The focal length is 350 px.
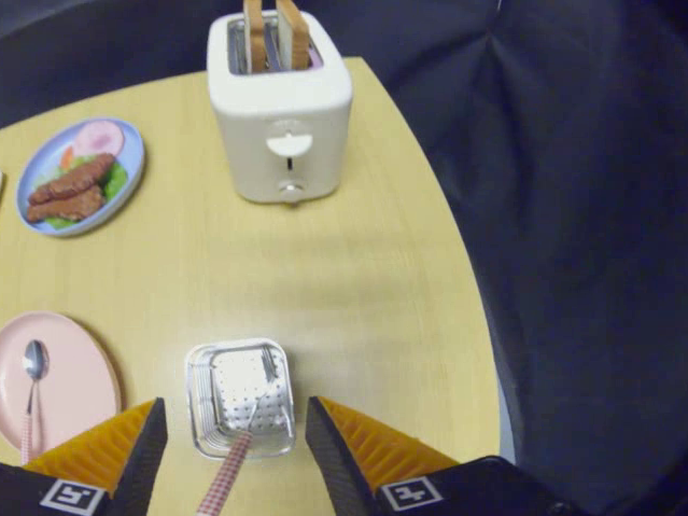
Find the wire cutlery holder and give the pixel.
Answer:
(241, 396)

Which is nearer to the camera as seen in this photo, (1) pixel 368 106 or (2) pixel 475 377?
(2) pixel 475 377

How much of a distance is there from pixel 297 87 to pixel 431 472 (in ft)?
0.94

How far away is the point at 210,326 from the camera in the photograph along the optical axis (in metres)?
0.33

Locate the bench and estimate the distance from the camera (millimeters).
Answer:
[228,273], 354 millimeters

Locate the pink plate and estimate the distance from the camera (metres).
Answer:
[51, 389], 0.252 metres

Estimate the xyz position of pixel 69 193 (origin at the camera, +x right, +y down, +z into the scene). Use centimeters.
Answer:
(-32.1, -9.3, 31.3)

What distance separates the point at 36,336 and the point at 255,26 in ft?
1.46

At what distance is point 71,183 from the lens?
0.31 meters

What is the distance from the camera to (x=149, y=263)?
13.36 inches

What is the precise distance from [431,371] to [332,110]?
0.30m

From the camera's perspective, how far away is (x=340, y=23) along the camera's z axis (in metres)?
0.53

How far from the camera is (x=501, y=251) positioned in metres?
0.75

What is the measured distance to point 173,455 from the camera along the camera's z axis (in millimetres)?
267

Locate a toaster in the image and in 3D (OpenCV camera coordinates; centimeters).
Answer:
(279, 115), at (-4.3, -12.6, 24.4)

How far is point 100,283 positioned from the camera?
318 mm

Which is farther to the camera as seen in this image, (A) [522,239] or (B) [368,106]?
(A) [522,239]

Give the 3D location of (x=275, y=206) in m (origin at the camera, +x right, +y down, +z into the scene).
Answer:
(-0.079, -0.069, 0.395)

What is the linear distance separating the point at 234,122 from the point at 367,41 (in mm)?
537

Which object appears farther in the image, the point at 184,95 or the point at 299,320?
the point at 184,95

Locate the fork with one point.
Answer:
[233,465]

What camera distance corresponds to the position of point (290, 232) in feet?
1.26
